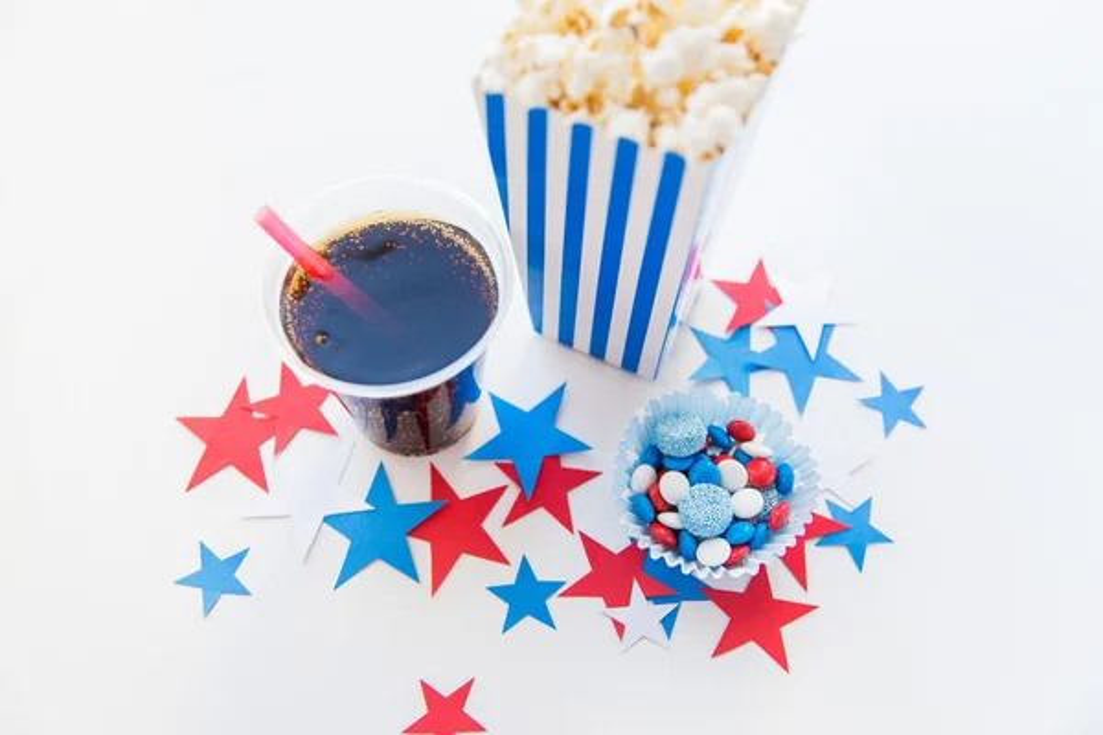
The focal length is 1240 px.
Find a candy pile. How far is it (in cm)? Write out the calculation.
Pixel: (710, 489)
Opposite edges: (640, 458), (785, 522)
Size in pixels = sqrt((785 - 640)^2 + (522 - 458)^2) = 158 px
True size: about 5.8 cm
Depth = focal length * true size / size in pixels = 1240 * 5.8 / 158 = 45.5 cm
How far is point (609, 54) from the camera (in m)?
0.375
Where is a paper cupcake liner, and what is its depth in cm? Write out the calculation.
Pixel: (719, 416)
Opposite edges: (622, 440), (817, 506)
Size in pixels = sqrt((817 - 622)^2 + (506 - 440)^2) = 206 px
True size: about 7.7 cm
Depth = focal length * true size / size in pixels = 1240 * 7.7 / 206 = 46.3 cm
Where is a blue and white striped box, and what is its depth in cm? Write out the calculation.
Pixel: (602, 230)
Opposite edges: (506, 94), (671, 344)
Size in pixels = sqrt((671 - 506)^2 + (344 - 94)^2) = 300 px
True size: about 10.2 cm
Depth = focal length * true size / size in pixels = 1240 * 10.2 / 300 = 42.2 cm
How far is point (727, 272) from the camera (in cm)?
52.1
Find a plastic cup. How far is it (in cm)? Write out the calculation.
Pixel: (427, 394)
Opposite edges: (375, 177), (423, 452)
Size in pixels = sqrt((423 - 375)^2 + (452 - 177)^2) = 279 px
True size: about 10.3 cm
Depth = focal length * true size / size in pixels = 1240 * 10.3 / 279 = 45.8 cm
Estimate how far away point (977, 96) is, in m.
0.559
